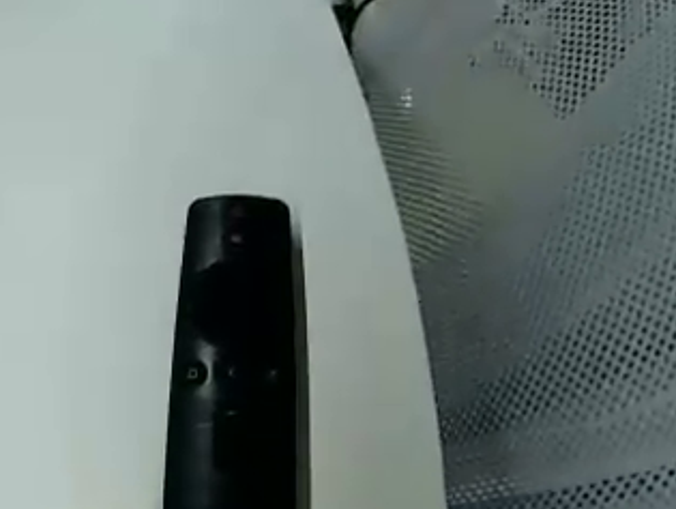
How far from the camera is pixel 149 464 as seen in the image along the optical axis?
120 mm

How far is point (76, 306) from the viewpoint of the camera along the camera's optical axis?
139 millimetres

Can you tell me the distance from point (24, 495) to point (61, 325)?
0.061m

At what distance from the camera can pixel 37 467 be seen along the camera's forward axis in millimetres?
108

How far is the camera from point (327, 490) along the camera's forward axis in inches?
5.13

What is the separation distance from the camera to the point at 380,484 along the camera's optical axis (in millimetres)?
136

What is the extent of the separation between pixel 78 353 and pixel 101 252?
0.041 m

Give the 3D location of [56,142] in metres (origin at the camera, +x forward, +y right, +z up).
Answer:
(0.175, -0.125, 0.055)

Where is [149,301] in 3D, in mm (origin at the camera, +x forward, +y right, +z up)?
(148, -66, -16)

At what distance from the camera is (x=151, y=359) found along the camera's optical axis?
0.138 meters

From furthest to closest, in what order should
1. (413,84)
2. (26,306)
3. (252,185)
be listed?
(413,84), (252,185), (26,306)

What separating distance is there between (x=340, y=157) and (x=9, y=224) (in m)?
0.147

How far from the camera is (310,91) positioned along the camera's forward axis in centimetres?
22.7

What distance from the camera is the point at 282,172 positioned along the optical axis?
192 millimetres

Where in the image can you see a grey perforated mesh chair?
(664, 286)

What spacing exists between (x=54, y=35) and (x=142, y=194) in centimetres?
15.5

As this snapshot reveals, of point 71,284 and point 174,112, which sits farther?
point 174,112

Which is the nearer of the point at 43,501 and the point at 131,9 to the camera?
the point at 43,501
